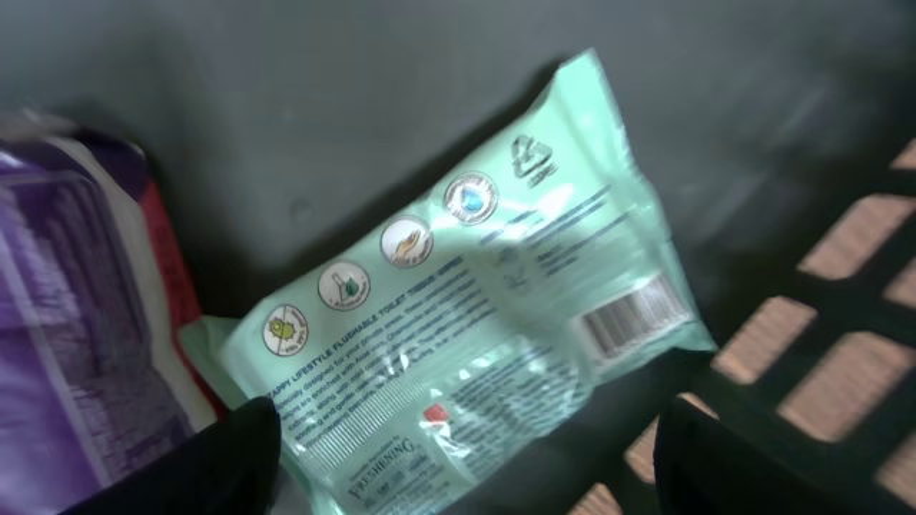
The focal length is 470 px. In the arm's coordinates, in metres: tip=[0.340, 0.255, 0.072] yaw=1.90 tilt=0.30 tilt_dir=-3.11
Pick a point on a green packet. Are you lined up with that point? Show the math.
Green packet: at (440, 344)
Where the gripper would land: (447, 372)
Gap right in the picture ≈ -0.002 m
Gap up in the picture ≈ 0.007 m
Picture right, in the arm's axes = (cos(yaw), sin(yaw)) = (cos(1.90), sin(1.90)) = (-0.323, 0.946)
Picture up, in the arm's axes = (-sin(yaw), cos(yaw)) = (-0.946, -0.323)
Move = gap right × picture right + gap up × picture up = -0.002 × (-0.323, 0.946) + 0.007 × (-0.946, -0.323) = (-0.006, -0.004) m
Target = tip + move = (0.340, 0.255) + (-0.006, -0.004) = (0.334, 0.251) m
Distance to move = √((-0.006)² + (-0.004)²) = 0.007 m
Lined up (within 0.02 m)? 0.007 < 0.02, so yes
